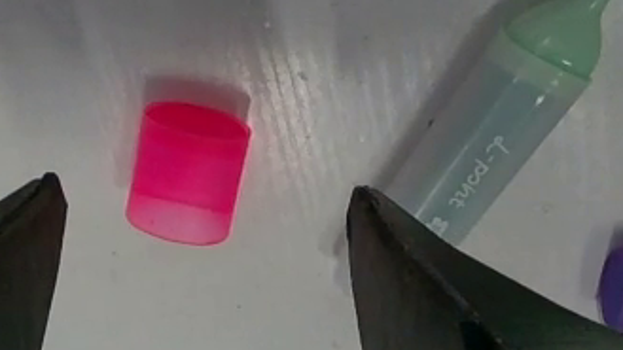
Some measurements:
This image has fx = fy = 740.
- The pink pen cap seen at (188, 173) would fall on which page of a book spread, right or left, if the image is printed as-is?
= left
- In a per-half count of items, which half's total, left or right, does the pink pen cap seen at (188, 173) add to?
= left
